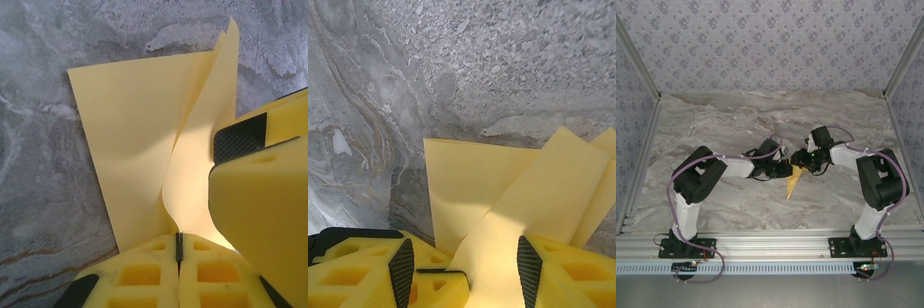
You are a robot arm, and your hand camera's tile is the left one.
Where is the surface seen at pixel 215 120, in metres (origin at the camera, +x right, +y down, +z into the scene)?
(0.026, -0.014, 0.103)

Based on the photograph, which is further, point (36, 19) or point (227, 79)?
point (227, 79)

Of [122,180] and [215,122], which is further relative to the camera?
[215,122]

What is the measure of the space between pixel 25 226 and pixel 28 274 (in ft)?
0.041

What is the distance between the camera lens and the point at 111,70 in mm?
76

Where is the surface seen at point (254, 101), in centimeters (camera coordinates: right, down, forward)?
(5.2, -2.7, 12.6)

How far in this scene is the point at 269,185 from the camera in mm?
44

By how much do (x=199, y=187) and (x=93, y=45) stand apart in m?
0.063

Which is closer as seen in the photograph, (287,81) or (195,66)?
(195,66)

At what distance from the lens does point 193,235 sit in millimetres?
85

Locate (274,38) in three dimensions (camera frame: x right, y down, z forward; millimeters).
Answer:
(67, -65, 135)

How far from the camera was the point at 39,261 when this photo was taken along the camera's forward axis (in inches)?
2.66

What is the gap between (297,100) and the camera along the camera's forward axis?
89 millimetres

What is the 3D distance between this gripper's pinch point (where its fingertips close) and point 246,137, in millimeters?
50

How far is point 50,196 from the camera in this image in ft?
0.224

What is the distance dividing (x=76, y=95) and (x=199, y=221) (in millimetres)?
68

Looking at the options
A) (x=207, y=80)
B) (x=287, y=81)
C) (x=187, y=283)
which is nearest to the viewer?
(x=187, y=283)

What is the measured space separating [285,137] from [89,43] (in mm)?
75

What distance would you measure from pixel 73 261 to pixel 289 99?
0.095 m

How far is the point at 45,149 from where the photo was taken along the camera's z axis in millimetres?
66

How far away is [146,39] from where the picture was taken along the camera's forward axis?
8.3 cm

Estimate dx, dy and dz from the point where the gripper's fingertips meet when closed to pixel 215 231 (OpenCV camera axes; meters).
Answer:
(0.018, -0.001, 0.017)

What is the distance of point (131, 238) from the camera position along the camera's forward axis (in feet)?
0.278

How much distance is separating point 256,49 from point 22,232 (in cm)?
12.6

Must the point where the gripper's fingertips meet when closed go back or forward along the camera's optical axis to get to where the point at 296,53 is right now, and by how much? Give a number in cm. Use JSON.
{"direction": "forward", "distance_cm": 6.2}

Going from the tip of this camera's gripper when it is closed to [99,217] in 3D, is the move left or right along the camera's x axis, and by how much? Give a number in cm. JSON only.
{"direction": "left", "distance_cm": 2.5}

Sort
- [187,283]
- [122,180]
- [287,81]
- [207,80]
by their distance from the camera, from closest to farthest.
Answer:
[187,283] → [122,180] → [207,80] → [287,81]
